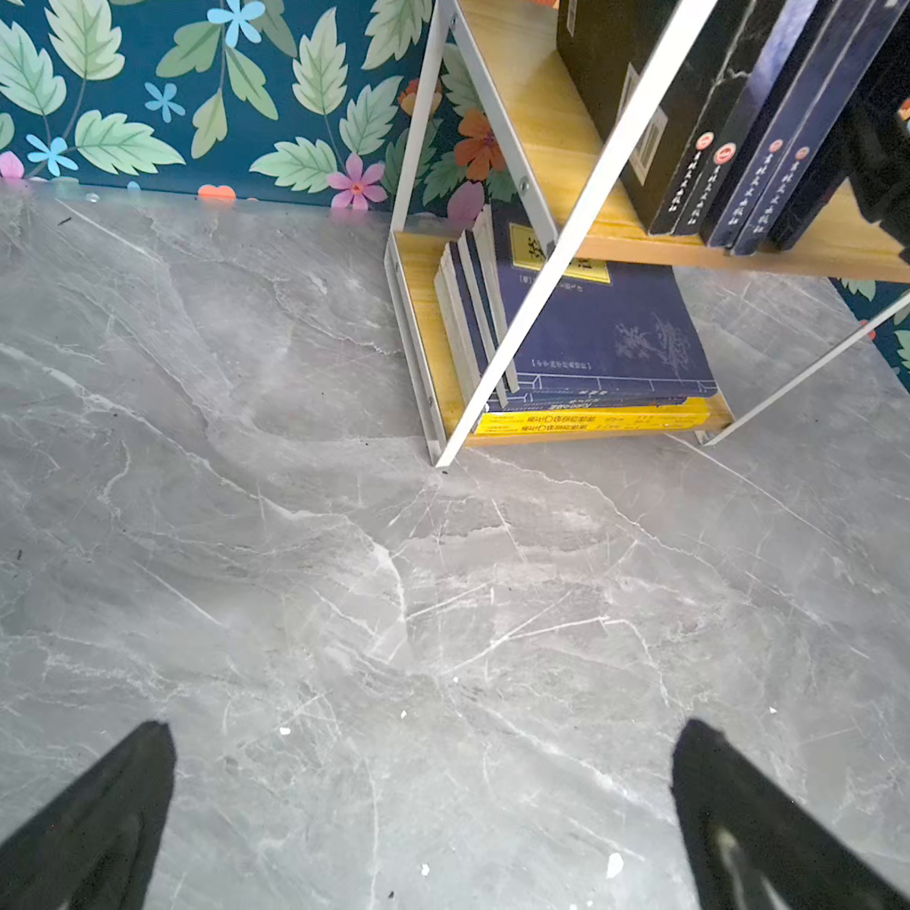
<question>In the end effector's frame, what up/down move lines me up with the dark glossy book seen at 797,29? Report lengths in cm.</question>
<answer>You'd move 13.2 centimeters up.</answer>
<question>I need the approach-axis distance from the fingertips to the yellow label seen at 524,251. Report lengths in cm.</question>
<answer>Around 32.1 centimeters to go.</answer>
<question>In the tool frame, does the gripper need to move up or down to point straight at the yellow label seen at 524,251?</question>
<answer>The gripper should go up.</answer>
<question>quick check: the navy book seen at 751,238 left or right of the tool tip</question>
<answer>Right, that's it.</answer>
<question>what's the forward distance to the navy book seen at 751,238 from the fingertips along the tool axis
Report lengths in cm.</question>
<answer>About 19.9 centimeters, forward only.</answer>
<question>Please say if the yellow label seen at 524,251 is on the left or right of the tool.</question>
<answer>Right, no doubt.</answer>
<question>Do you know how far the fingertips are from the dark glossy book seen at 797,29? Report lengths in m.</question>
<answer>The gap is 0.241 meters.</answer>
